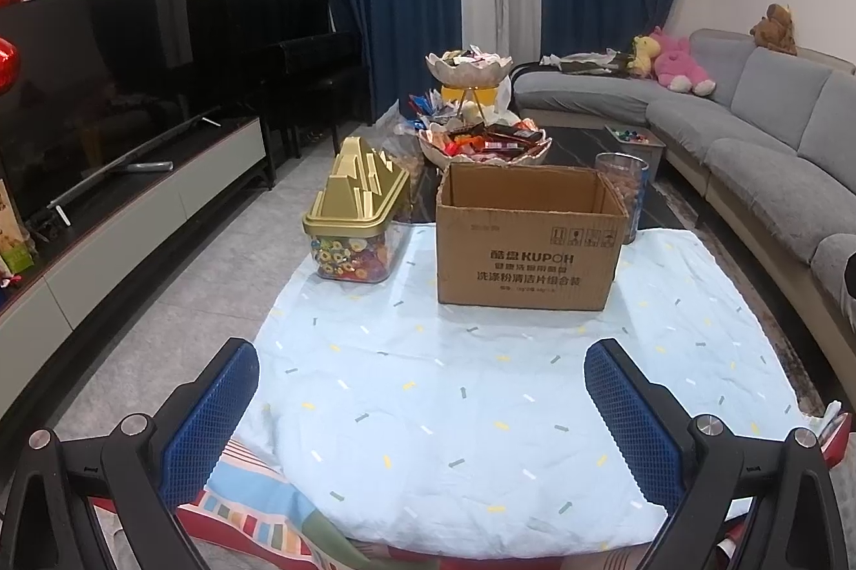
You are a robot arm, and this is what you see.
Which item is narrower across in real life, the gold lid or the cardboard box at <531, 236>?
The gold lid.

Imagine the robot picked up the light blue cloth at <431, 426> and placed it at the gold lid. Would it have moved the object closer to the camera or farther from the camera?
Farther.

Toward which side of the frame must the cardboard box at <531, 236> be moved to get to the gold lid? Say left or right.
Left.

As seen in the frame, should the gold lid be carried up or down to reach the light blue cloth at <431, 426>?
Down.

